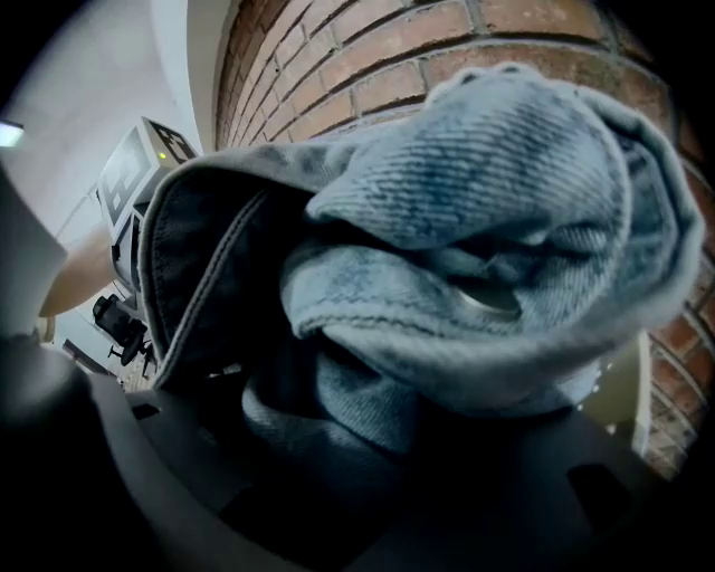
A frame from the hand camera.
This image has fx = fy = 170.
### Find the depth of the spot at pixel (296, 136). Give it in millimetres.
~311 mm

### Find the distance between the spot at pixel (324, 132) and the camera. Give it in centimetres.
~25.2 cm

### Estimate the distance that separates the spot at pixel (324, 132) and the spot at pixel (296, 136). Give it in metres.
~0.115 m

